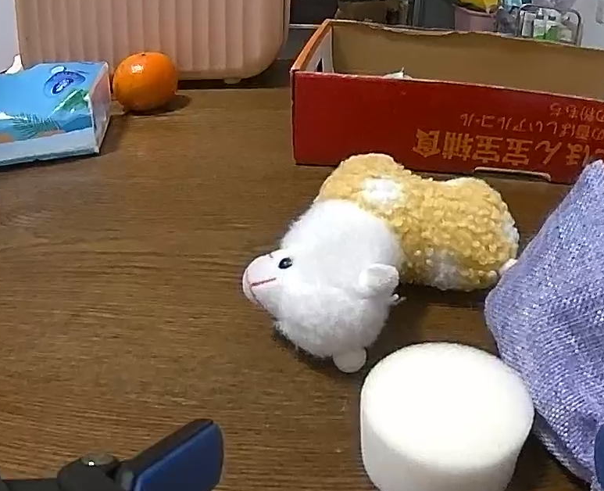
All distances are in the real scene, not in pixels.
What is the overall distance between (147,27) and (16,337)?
0.406m

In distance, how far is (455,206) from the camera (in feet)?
0.890

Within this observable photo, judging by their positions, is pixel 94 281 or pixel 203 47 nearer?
pixel 94 281

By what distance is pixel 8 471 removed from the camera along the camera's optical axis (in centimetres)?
20.1

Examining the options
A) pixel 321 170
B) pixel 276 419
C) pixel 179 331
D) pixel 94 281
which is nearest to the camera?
pixel 276 419

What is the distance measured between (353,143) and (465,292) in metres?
0.163

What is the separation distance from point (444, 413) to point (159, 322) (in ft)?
0.503

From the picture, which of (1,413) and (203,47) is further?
(203,47)

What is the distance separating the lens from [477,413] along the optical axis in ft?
0.596

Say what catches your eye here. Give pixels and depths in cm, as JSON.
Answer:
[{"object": "red cardboard box", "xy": [492, 119], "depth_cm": 38.8}, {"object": "brown table", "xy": [44, 298], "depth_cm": 29.9}, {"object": "white foam cylinder", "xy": [446, 427], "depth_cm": 17.9}, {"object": "purple woven pouch", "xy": [579, 327], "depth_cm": 18.2}]

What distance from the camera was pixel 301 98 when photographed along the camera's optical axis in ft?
1.320

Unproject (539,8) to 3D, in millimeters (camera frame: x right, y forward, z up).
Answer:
(809, 1839, 863)

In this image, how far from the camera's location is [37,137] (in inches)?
17.16

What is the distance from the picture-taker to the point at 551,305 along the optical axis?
0.193 m

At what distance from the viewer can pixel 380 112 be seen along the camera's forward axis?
15.71 inches

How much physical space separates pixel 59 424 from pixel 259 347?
0.097 m

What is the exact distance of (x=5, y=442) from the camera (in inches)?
8.41

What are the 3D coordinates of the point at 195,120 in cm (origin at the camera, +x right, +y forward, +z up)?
(-9.9, 52.2, 11.3)
